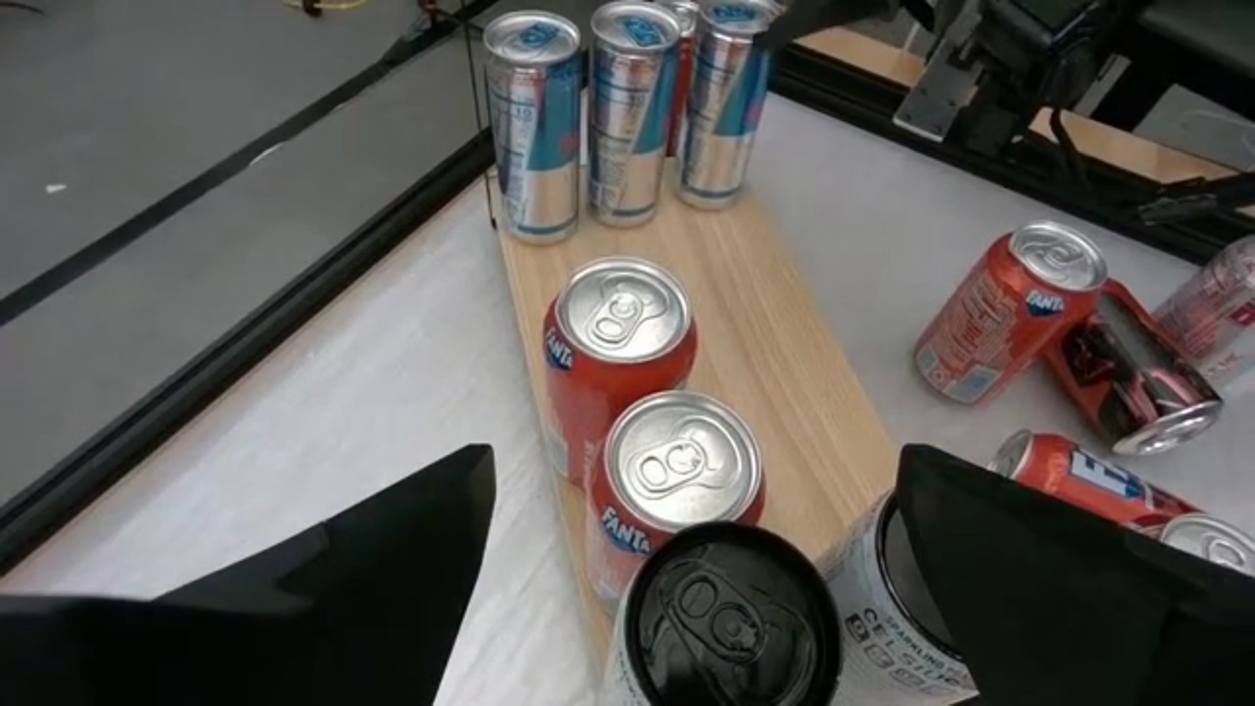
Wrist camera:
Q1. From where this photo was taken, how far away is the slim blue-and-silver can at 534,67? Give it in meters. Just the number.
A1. 0.331

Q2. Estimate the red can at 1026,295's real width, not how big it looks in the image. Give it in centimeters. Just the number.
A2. 6.1

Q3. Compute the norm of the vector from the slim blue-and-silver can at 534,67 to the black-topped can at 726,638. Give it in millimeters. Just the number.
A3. 293

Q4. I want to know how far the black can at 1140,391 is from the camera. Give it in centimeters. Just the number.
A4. 39.8

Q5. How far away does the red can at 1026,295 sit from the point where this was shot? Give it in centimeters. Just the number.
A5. 35.8

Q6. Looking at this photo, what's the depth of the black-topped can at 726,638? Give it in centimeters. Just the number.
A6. 15.4

